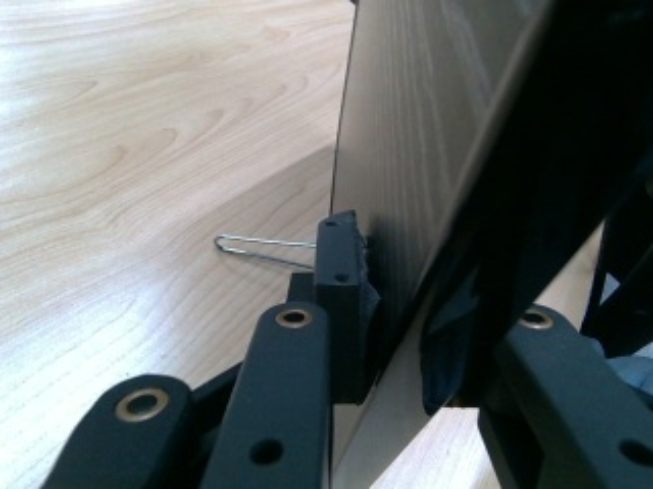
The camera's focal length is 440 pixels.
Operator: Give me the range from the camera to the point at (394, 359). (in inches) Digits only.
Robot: 3.0
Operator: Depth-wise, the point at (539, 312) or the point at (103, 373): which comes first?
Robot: point at (539, 312)
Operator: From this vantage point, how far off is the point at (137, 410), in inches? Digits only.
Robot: 2.4
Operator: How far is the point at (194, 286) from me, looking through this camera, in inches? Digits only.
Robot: 10.4
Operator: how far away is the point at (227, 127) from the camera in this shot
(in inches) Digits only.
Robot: 13.9
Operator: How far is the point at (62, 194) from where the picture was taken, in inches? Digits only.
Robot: 10.4
